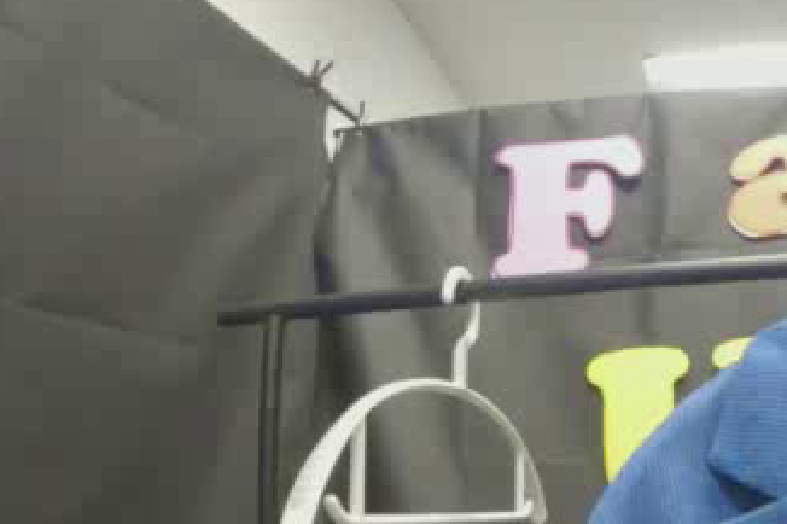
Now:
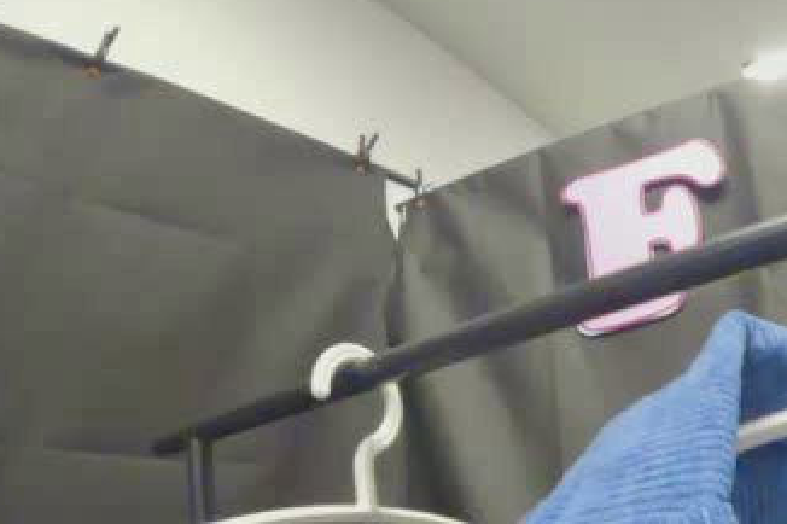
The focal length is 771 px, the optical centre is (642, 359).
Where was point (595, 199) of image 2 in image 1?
[525, 166]
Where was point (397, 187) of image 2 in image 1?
[337, 114]
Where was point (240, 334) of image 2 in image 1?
[192, 225]
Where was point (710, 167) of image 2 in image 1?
[632, 162]
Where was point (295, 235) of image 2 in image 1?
[252, 142]
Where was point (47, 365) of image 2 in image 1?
[33, 228]
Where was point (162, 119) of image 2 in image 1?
[165, 13]
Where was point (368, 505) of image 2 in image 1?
[461, 384]
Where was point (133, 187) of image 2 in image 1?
[131, 73]
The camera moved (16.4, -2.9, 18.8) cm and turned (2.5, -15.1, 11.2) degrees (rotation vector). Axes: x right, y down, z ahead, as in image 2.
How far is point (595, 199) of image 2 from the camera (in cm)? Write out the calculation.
Match in image 1: (525, 166)
Lens distortion: too large to triangulate
Depth ≈ 125.7 cm
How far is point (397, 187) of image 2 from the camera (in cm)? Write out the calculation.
Match in image 1: (337, 114)
Lens distortion: too large to triangulate
Depth ≈ 154.3 cm
